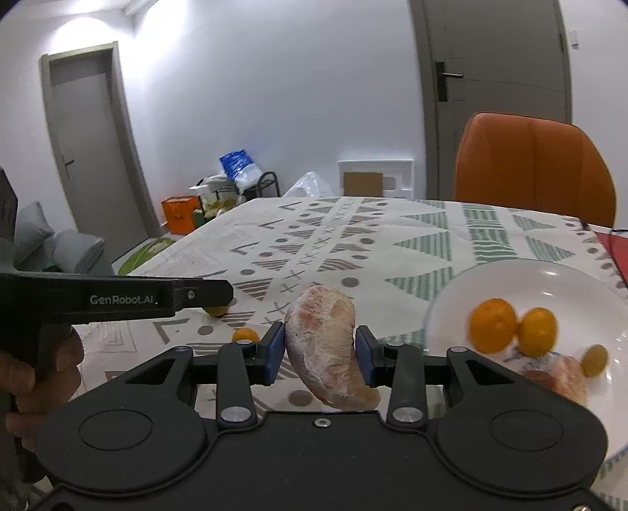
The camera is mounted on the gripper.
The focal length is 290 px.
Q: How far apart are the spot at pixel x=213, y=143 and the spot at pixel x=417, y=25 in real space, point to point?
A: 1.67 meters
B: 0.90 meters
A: A
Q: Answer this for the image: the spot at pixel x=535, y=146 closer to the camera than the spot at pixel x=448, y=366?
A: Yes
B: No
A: B
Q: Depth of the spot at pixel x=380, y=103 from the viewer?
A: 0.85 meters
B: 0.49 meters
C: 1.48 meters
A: C
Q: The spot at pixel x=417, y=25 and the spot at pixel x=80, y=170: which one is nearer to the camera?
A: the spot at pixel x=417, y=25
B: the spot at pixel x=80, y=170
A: A
